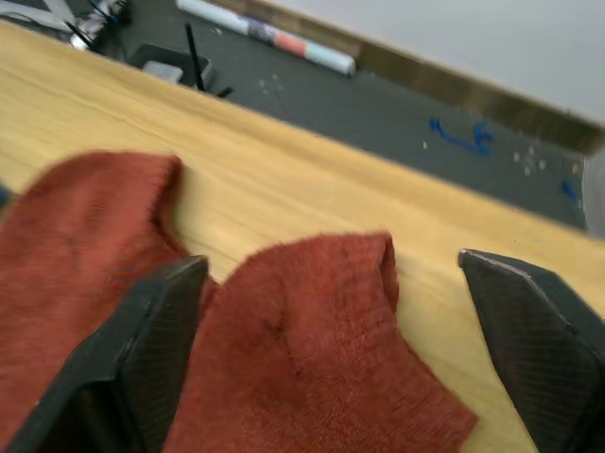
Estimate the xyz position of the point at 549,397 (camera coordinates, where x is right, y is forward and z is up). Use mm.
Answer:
(45, 68, -32)

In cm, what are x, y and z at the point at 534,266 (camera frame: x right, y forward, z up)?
(5.1, 8.1, -1.0)

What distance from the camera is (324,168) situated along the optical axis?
174mm

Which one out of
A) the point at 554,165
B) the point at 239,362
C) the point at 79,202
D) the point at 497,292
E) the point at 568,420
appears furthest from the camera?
the point at 554,165

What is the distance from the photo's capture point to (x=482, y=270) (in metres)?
0.09

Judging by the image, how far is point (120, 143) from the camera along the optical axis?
0.18 meters

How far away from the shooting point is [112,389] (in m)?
0.06

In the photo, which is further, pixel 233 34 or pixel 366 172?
pixel 233 34

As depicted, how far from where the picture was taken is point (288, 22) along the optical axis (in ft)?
3.25

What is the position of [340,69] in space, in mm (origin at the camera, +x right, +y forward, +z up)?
(98, 974, 405)

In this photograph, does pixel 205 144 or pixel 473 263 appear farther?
pixel 205 144

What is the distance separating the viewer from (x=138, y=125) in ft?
0.62

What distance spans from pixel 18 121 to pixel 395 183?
195mm

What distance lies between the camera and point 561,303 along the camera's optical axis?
2.67 inches

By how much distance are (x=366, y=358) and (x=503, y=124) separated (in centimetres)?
104.3

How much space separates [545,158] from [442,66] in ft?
1.16

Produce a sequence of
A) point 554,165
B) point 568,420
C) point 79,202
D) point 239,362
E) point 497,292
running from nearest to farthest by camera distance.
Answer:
point 568,420
point 497,292
point 239,362
point 79,202
point 554,165

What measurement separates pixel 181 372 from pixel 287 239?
81 mm

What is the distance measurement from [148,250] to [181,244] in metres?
0.01

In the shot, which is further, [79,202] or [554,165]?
[554,165]

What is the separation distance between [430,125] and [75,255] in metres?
0.95

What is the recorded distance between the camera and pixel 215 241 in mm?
158

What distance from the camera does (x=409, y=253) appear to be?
149 millimetres
